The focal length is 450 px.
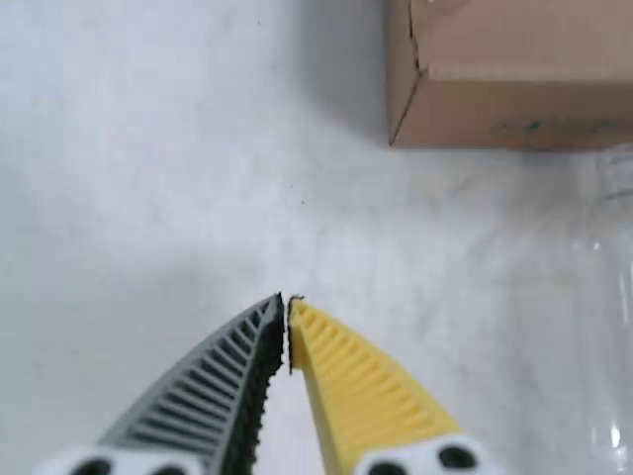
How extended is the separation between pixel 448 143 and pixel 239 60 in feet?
0.295

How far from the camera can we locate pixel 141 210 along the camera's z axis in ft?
0.564

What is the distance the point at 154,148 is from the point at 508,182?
13.8 centimetres

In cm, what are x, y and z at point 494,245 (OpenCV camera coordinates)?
(6.6, 0.2, 16.7)

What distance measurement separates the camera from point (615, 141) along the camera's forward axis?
0.165 m

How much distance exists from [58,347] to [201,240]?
0.210 feet

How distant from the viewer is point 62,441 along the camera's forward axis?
15.8 centimetres

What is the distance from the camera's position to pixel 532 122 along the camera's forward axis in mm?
152

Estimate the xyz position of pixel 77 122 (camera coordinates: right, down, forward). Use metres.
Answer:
(-0.096, -0.047, 0.179)

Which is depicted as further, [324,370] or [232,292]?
[232,292]

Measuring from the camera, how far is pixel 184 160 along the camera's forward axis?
0.575 feet

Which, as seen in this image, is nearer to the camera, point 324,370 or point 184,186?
point 324,370

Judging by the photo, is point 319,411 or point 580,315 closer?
point 319,411

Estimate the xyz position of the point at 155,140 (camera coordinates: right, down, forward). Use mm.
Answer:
(-64, -39, 177)

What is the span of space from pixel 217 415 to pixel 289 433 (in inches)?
3.08

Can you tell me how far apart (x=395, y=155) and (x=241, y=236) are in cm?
6.7

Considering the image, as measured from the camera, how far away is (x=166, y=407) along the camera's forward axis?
0.287 ft

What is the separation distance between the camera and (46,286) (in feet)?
0.551

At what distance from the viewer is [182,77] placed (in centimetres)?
18.1

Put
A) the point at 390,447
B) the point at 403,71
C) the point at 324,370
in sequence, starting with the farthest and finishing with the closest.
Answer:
the point at 403,71, the point at 324,370, the point at 390,447

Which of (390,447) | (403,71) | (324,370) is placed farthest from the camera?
(403,71)

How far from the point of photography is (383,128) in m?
0.176

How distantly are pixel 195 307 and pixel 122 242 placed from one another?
0.038 meters
